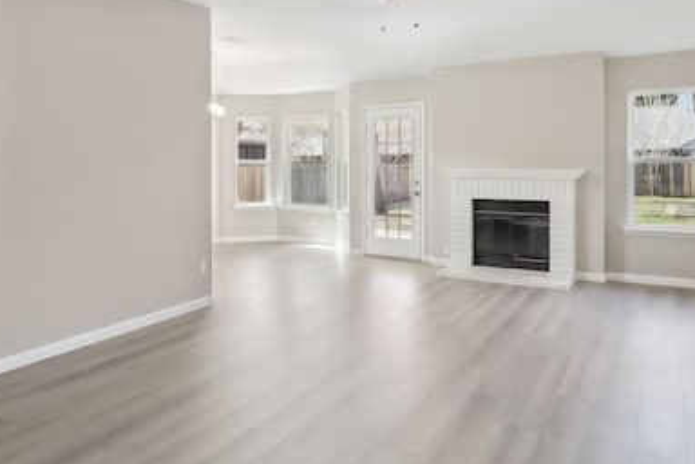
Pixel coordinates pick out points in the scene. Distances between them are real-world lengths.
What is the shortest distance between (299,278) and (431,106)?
9.95 feet

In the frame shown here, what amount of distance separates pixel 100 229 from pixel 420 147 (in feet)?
15.9

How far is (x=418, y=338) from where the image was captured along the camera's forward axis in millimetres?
4425

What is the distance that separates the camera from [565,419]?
305 centimetres

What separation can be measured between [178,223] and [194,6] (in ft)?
6.49

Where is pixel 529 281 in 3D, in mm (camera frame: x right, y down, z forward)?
(2096, 555, 6479)

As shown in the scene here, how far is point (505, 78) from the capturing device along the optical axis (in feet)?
22.3

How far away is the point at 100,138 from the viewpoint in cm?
417

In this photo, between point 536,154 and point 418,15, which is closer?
point 418,15

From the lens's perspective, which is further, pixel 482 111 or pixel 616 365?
pixel 482 111

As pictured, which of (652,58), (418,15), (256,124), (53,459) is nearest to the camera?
(53,459)

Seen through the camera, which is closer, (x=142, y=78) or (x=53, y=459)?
(x=53, y=459)

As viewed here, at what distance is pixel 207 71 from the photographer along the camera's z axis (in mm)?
5039

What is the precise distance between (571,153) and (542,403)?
13.5 feet

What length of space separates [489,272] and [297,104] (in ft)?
14.6

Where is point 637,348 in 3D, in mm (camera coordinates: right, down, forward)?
(2143, 847, 4202)

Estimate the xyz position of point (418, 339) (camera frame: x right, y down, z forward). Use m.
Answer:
(0.55, 0.82, 4.38)

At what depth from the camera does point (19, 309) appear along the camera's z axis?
12.3 feet

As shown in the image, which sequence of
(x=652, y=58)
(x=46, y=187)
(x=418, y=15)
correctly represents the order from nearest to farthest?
(x=46, y=187) → (x=418, y=15) → (x=652, y=58)

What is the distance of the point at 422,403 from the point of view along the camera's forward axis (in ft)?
10.6

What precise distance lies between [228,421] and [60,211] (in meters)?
2.09

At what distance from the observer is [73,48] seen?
3.89 metres

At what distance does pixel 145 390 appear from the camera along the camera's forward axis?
3365mm
